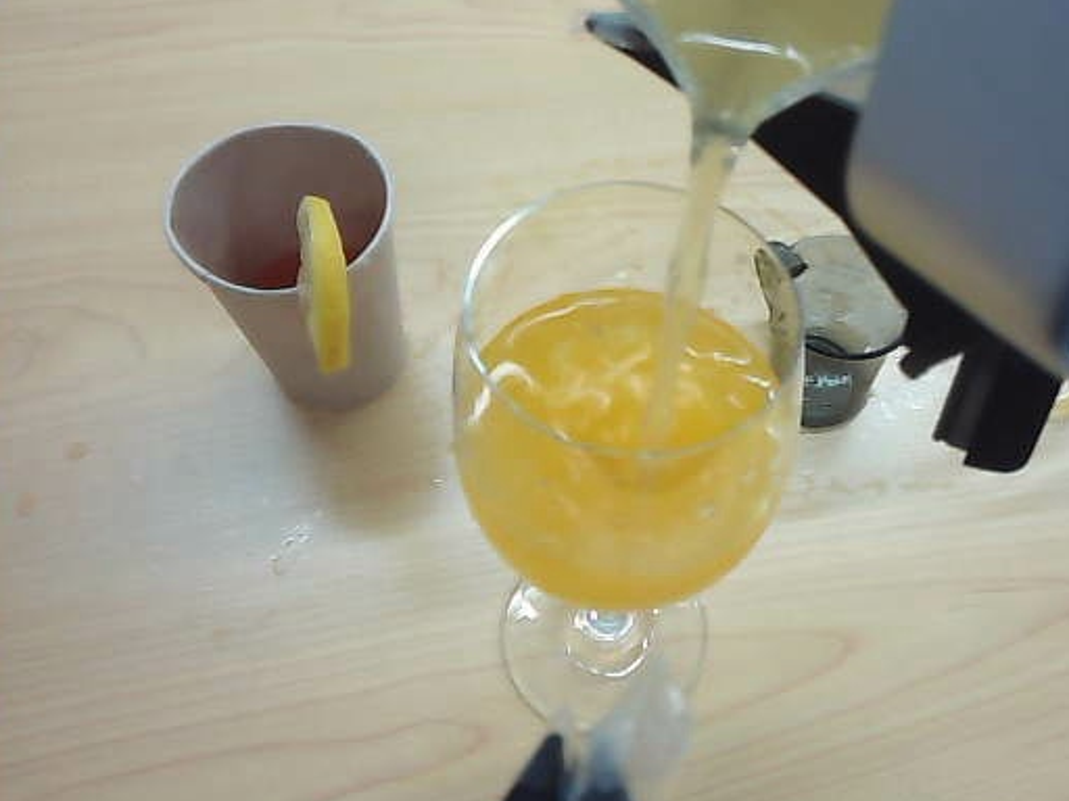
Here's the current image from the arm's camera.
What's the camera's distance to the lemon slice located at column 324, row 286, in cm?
The lemon slice located at column 324, row 286 sits about 27.1 cm away.
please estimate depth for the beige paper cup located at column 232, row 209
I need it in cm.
Somewhere near 34.4 cm.
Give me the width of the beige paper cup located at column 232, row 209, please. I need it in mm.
I'd put it at 67 mm.
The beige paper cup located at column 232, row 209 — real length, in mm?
Roughly 102 mm.
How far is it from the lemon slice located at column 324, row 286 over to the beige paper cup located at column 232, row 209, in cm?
Estimated: 10.1 cm.
